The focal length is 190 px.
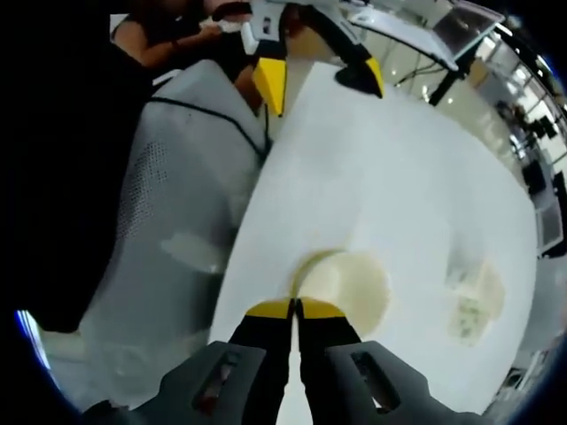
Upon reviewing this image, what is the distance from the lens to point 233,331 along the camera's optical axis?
0.668 feet

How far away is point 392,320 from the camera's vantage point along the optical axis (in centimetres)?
21.3

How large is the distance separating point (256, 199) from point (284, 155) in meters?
0.080

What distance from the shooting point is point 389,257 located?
0.237 metres

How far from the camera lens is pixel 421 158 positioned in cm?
28.5

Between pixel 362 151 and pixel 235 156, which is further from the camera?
pixel 362 151

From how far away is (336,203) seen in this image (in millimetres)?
254

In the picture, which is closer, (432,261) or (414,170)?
(432,261)

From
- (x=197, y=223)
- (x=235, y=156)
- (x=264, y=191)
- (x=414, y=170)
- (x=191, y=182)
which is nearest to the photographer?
(x=191, y=182)

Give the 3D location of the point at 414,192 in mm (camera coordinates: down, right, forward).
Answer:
(-38, 202, 265)

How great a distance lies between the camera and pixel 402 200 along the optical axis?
0.261m

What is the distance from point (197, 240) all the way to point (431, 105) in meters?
0.608

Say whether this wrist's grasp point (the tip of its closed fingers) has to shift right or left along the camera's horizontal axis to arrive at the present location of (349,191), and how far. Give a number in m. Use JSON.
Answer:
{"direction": "right", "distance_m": 0.069}

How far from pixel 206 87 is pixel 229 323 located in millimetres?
289

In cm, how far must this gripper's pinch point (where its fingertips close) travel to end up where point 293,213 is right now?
13.4

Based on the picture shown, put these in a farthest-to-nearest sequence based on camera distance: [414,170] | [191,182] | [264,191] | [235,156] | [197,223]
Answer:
1. [414,170]
2. [264,191]
3. [235,156]
4. [197,223]
5. [191,182]

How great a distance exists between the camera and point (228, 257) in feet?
0.861

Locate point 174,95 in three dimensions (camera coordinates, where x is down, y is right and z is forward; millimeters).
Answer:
(-123, -120, 134)

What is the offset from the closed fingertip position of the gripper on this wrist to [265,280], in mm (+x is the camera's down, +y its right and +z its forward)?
(26, -46, 97)

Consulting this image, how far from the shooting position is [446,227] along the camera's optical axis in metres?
0.253

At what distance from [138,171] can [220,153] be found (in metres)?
0.104

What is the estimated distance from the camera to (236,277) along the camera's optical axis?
8.79 inches

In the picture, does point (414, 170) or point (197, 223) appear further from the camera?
point (414, 170)

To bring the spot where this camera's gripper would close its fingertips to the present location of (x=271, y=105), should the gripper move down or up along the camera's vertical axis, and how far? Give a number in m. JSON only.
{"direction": "up", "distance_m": 0.140}

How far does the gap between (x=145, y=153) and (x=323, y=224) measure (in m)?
0.227

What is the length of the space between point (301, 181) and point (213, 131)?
0.449ft

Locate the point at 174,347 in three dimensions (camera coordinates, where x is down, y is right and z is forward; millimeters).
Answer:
(191, -171, 180)
